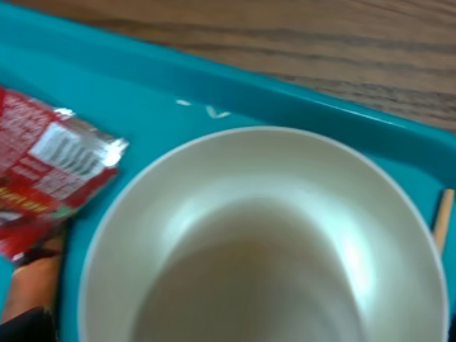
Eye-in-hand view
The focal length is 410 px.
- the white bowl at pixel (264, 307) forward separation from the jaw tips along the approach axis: 5.9 centimeters
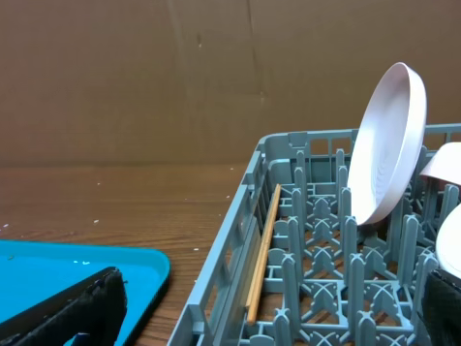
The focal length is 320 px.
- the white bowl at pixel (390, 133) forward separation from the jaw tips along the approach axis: 29.3 centimeters
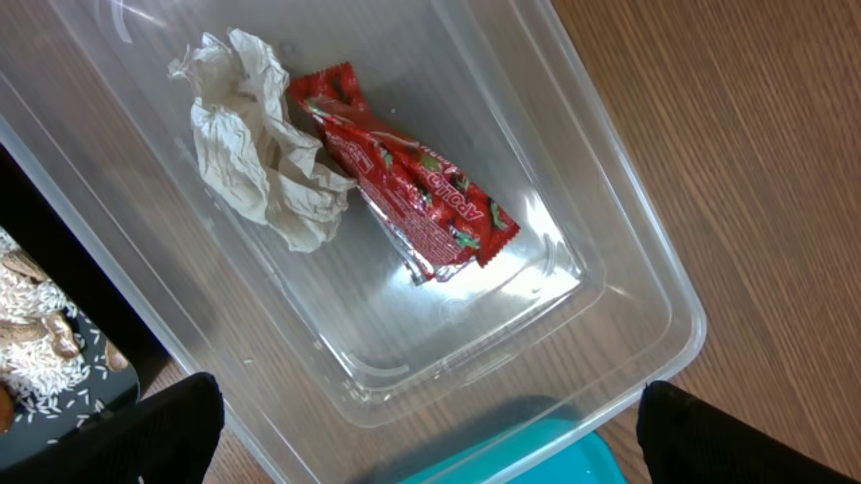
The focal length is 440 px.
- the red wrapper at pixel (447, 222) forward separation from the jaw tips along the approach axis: 13.5 centimeters
